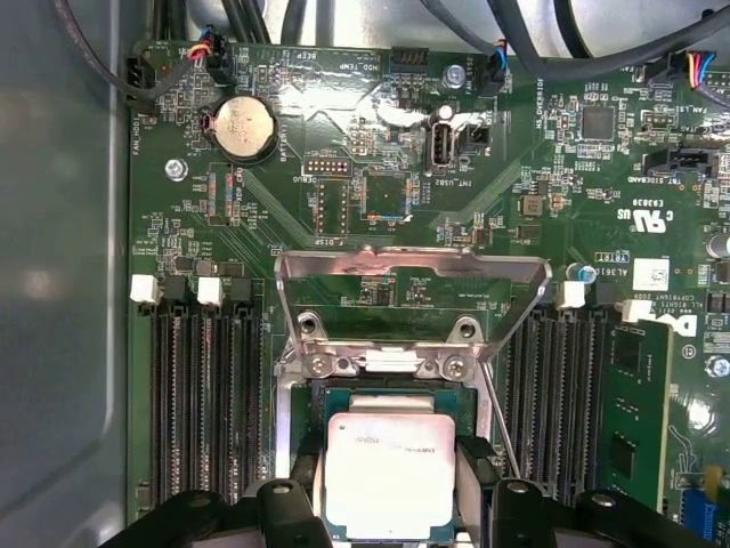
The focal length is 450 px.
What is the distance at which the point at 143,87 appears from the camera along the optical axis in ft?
0.482

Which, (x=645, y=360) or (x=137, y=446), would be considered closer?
(x=645, y=360)

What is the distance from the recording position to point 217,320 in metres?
0.156

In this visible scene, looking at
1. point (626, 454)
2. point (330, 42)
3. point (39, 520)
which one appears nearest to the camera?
point (39, 520)

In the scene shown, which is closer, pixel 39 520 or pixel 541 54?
pixel 39 520

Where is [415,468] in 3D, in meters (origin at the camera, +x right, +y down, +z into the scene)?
(0.018, 0.063, 0.150)

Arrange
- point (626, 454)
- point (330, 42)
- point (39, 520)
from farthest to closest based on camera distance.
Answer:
1. point (330, 42)
2. point (626, 454)
3. point (39, 520)

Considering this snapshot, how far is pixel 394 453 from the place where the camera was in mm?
150

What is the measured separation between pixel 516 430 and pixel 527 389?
0.016m

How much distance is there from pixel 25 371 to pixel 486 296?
0.457 feet

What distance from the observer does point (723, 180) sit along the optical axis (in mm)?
162

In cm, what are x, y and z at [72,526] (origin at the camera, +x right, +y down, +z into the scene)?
(-8.8, 7.4, 13.5)

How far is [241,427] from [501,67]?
0.148 metres

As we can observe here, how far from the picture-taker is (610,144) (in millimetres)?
161

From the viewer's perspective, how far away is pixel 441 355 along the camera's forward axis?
0.517 feet

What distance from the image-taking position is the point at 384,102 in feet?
0.518

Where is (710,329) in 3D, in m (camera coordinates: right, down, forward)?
(0.128, 0.018, 0.165)

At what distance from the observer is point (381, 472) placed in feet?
0.494

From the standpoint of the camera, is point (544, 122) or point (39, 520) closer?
point (39, 520)

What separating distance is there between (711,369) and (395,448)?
120 millimetres

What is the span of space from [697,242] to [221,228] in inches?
6.75

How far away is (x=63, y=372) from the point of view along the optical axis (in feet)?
0.421

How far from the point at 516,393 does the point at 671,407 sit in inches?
2.35
